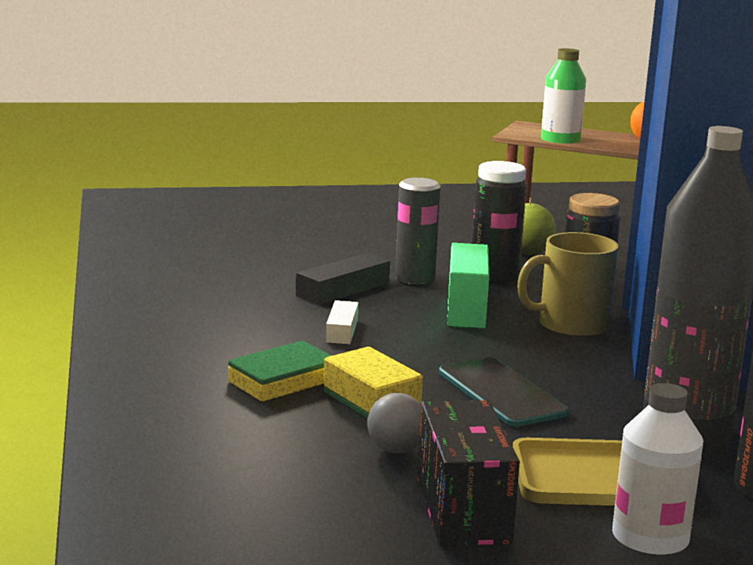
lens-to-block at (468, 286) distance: 1.50 m
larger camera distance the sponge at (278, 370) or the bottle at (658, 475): The sponge
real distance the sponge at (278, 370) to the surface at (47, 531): 1.08 m
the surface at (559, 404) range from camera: 1.31 m
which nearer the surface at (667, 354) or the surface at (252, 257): The surface at (667, 354)
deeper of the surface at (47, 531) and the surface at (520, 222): The surface at (47, 531)
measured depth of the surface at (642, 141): 1.53 m
